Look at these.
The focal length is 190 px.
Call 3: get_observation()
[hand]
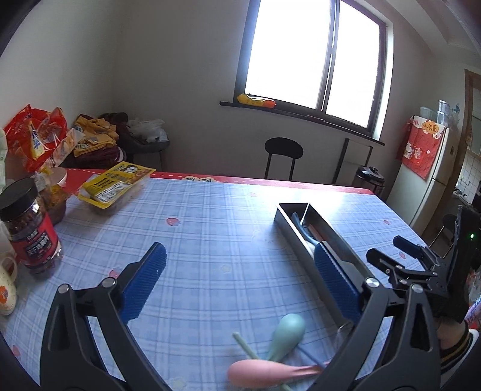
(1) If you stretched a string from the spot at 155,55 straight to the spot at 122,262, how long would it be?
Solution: approx. 1230 mm
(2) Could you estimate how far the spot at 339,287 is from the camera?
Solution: approx. 72 mm
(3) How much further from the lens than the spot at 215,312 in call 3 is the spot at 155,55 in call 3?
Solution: approx. 652 mm
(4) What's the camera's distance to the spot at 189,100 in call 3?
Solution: approx. 1048 mm
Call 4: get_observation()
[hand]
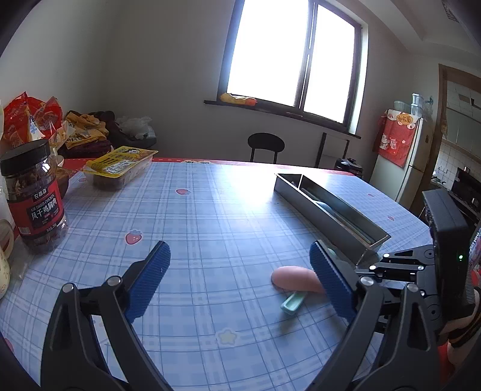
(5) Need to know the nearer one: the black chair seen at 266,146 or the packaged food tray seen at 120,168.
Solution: the packaged food tray
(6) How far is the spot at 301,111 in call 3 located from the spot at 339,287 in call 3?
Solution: approx. 1438 mm
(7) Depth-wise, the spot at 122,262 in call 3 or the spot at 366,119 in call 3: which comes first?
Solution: the spot at 122,262 in call 3
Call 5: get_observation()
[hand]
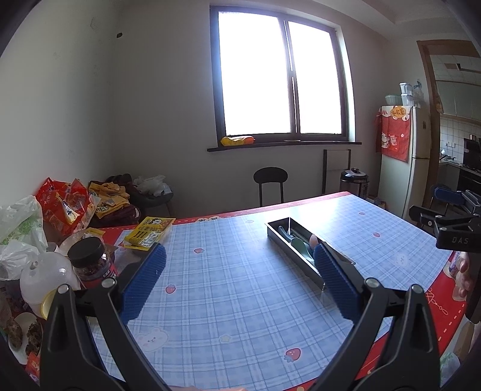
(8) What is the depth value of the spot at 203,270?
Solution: approx. 424 mm
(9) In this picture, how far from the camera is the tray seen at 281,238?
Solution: approx. 470 mm
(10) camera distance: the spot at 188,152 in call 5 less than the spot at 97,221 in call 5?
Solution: nope
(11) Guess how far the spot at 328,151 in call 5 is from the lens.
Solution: approx. 1586 mm
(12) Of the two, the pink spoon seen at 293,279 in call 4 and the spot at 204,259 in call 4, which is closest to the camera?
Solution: the pink spoon seen at 293,279 in call 4
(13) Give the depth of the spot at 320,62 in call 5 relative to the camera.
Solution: approx. 1438 mm
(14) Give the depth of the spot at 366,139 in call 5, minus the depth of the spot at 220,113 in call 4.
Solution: 456 mm
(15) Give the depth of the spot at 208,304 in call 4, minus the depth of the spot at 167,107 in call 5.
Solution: -1029 mm
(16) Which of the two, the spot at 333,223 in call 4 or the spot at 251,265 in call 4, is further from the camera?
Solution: the spot at 333,223 in call 4
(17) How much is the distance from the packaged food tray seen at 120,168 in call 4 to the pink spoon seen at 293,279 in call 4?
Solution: approx. 363 mm
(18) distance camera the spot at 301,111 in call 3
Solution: approx. 1272 mm
